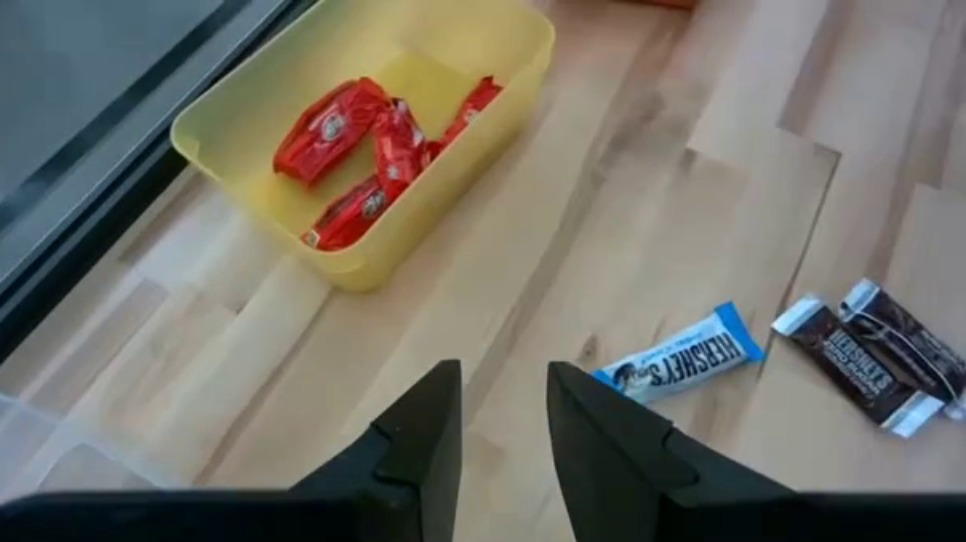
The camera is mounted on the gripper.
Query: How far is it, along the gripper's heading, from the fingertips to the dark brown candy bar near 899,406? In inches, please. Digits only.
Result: 4.9
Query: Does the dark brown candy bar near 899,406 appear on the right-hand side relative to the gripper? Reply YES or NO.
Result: YES
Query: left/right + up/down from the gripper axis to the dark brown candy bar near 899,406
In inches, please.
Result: right by 8.2, down by 3.3
